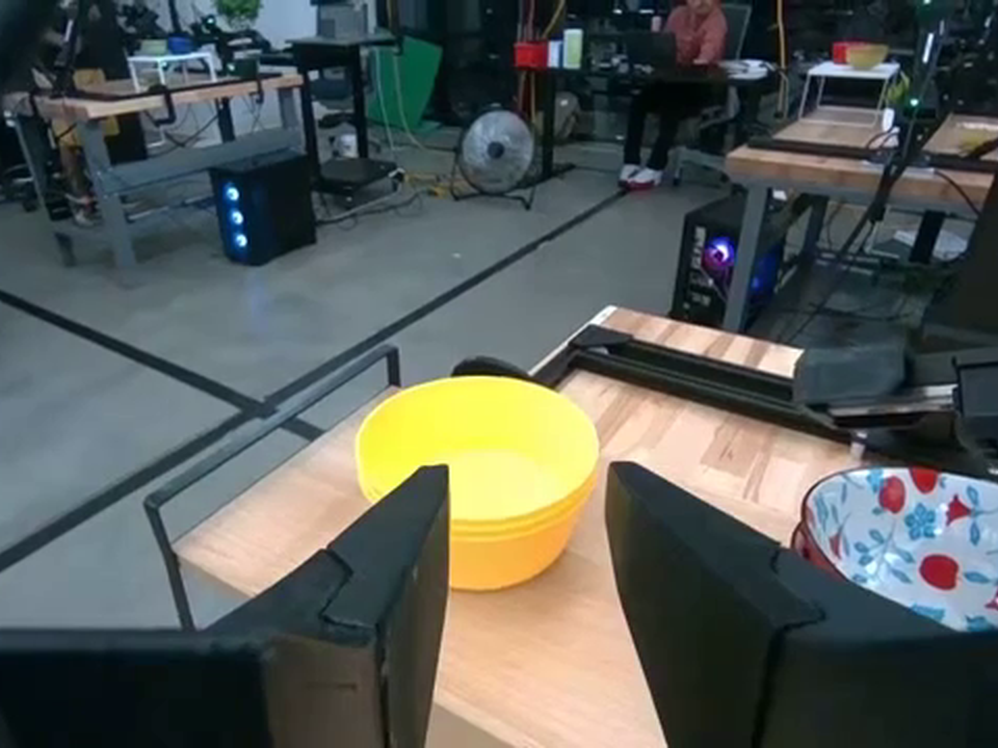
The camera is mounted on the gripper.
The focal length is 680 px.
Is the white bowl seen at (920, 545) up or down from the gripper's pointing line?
The gripper should go down.
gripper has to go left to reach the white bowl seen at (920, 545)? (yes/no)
No.
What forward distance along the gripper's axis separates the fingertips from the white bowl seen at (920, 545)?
Roughly 14.7 cm ahead of the tips.
